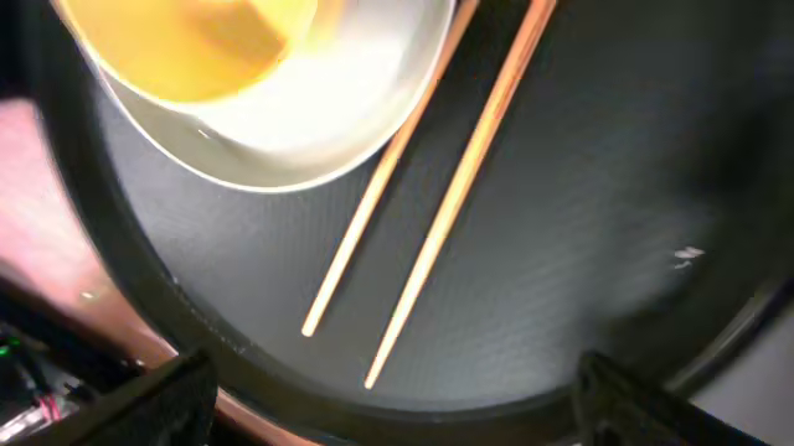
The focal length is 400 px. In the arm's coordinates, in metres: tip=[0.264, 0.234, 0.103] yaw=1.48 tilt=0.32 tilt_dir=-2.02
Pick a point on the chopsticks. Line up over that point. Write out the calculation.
Chopsticks: at (453, 203)
Where the gripper would land: (462, 227)
Gap right in the image ≈ -0.004 m
Gap up in the image ≈ 0.011 m
Image right, in the arm's axes = (cos(yaw), sin(yaw)) = (cos(1.48), sin(1.48)) = (0.091, 0.996)
Image up, in the arm's axes = (-sin(yaw), cos(yaw)) = (-0.996, 0.091)
Move = gap right × image right + gap up × image up = -0.004 × (0.091, 0.996) + 0.011 × (-0.996, 0.091) = (-0.011, -0.003) m
Goal = tip + move = (0.264, 0.234) + (-0.011, -0.003) = (0.253, 0.231) m
Length of the move = √((-0.011)² + (-0.003)²) = 0.011 m
Already lined up (within 0.02 m)? 0.011 < 0.02, so yes
